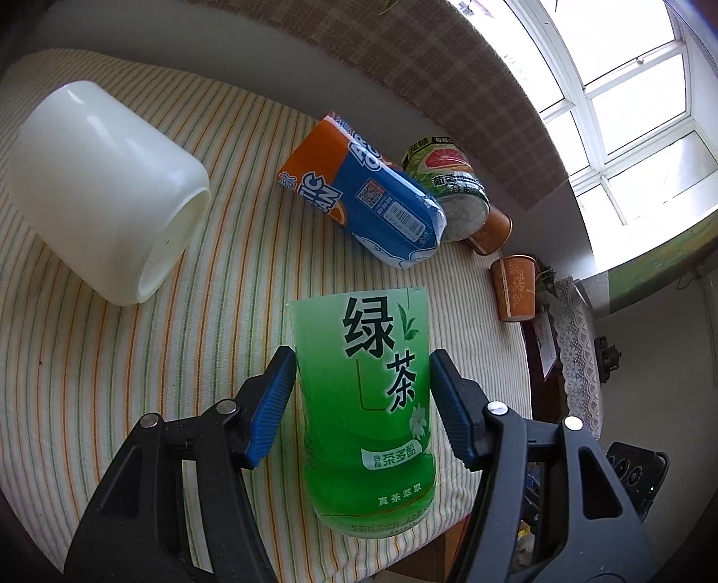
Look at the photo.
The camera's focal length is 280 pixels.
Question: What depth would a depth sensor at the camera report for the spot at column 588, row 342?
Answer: 808 millimeters

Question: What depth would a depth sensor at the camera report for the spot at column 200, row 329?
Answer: 126 millimeters

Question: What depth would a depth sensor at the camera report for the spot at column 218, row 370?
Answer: 125 millimeters

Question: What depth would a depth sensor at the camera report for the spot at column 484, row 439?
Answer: 68 millimeters

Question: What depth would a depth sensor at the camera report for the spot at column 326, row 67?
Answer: 230 millimeters

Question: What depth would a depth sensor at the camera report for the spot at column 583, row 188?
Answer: 1382 millimeters

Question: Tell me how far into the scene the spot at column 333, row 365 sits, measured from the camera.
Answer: 95 millimeters

